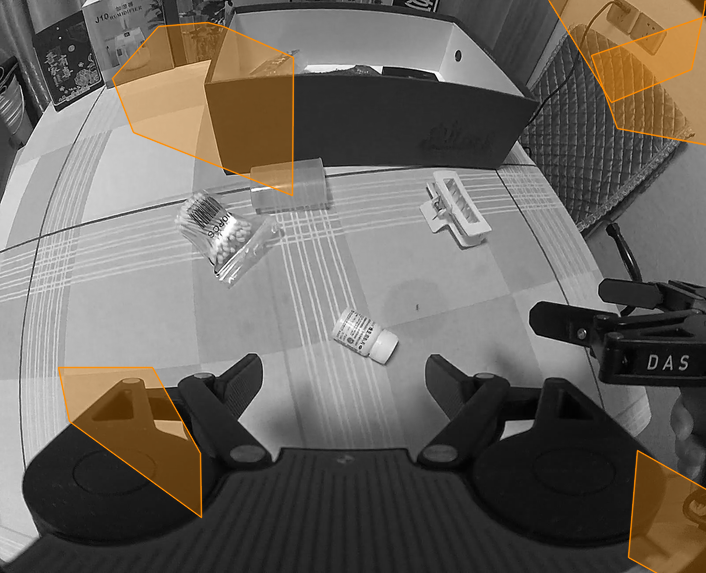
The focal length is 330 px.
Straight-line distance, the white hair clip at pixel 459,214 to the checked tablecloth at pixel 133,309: 32.1 cm.
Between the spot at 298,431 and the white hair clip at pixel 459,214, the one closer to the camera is the spot at 298,431.
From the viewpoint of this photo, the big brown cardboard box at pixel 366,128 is 30.1 cm away.
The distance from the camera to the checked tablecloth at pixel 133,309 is 25.4 cm.
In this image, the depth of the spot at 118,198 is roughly 30.4 cm.
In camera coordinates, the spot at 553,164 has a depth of 72.9 cm.
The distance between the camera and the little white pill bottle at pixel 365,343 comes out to 24.1 cm.
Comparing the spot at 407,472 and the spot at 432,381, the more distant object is the spot at 432,381.
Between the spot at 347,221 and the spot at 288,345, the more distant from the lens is the spot at 347,221.
